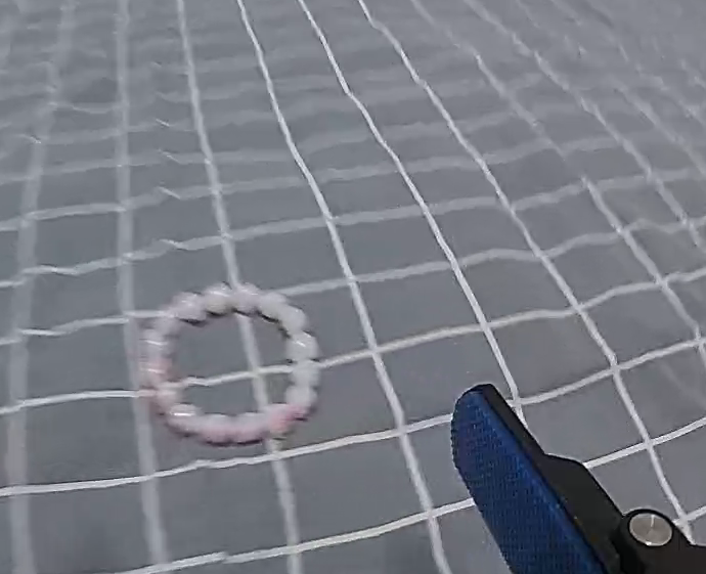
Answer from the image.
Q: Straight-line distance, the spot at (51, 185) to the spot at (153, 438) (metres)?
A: About 0.162 m.
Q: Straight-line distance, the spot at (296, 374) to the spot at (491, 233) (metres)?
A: About 0.124 m.
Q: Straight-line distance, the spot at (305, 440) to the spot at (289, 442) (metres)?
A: About 0.006 m.
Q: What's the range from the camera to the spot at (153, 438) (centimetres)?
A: It's about 22.2 cm away.
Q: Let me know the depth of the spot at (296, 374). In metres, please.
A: Maybe 0.240 m.
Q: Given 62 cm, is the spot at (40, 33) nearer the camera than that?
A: yep
